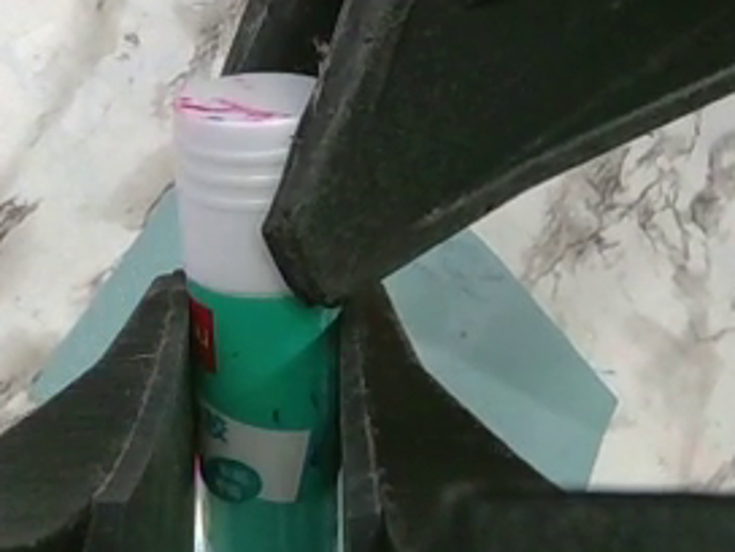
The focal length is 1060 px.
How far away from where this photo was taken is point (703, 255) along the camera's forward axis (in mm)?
552

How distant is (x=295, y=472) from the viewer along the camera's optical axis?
134mm

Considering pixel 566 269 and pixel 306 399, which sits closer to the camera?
pixel 306 399

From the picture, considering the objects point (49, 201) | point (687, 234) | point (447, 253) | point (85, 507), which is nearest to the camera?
point (85, 507)

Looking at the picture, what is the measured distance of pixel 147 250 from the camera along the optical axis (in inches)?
17.90

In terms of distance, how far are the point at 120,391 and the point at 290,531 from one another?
43mm

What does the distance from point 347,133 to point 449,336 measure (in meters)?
0.364

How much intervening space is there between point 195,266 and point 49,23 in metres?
0.407

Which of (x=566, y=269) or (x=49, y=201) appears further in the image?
(x=566, y=269)

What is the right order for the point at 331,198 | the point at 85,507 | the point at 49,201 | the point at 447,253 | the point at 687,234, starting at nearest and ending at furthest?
1. the point at 85,507
2. the point at 331,198
3. the point at 49,201
4. the point at 447,253
5. the point at 687,234

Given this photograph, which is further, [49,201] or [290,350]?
[49,201]

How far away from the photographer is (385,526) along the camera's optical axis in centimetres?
6.9

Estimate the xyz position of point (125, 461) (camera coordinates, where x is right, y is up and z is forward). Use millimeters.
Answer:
(-19, -15, 85)

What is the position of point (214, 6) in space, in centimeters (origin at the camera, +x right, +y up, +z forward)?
(-7.8, 13.7, 52.8)

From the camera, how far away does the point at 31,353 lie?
0.420 metres

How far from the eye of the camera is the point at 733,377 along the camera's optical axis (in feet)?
1.716

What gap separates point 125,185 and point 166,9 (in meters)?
0.106

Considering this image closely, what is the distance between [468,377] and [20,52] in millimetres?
253

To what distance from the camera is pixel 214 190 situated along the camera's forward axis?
0.392ft

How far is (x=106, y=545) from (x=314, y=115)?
0.190ft

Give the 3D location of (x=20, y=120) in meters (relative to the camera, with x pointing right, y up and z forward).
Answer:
(-0.156, 0.070, 0.464)

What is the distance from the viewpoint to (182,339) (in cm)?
12.0

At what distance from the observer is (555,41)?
0.125 m
